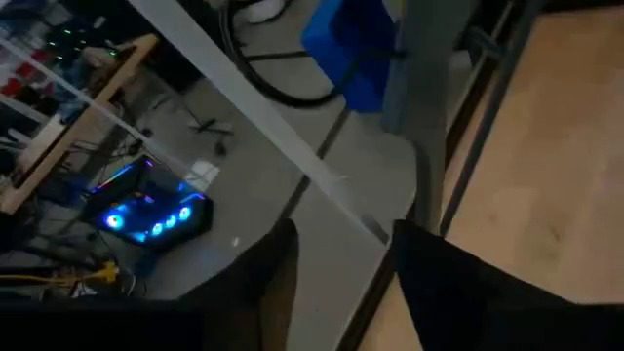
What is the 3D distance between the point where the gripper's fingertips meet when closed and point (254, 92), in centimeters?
31.2

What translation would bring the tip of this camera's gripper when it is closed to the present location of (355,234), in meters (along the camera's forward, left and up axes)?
(1.358, -0.181, -0.239)

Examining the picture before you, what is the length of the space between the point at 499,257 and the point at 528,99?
0.26 metres

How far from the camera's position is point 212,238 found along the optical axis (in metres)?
1.97

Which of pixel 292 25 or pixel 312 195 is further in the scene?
pixel 292 25

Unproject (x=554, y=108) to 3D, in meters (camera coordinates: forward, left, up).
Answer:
(0.461, -0.355, 0.104)

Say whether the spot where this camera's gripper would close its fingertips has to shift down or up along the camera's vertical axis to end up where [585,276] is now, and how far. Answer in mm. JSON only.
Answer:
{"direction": "down", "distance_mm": 90}

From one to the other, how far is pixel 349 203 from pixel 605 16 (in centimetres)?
50.2

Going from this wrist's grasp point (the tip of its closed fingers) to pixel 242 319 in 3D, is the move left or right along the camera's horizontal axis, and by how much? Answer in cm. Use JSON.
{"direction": "left", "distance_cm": 2.2}

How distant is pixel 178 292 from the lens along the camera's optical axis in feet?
6.15

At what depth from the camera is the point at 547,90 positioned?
48.1cm

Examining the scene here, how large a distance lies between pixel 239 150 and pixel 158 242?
83.7cm

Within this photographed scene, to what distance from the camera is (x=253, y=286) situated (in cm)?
6.2

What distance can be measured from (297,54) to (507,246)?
2.45 meters

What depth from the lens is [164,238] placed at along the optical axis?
2114 mm

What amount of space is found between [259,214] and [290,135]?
1465mm

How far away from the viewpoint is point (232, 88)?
1.206ft

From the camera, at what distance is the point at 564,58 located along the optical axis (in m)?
0.49

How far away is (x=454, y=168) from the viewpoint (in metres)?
0.50

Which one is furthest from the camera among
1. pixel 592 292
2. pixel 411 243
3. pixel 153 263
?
pixel 153 263

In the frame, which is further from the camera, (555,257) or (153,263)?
(153,263)

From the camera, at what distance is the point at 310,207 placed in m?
1.69

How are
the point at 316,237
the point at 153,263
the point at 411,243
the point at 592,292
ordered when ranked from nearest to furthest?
the point at 411,243 < the point at 592,292 < the point at 316,237 < the point at 153,263

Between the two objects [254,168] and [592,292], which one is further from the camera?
[254,168]

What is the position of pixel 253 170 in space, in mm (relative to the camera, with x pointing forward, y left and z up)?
(2100, 401, 59)

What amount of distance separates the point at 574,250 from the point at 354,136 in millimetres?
1440

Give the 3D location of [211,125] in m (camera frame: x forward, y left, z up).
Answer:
(2.744, 0.900, 0.468)
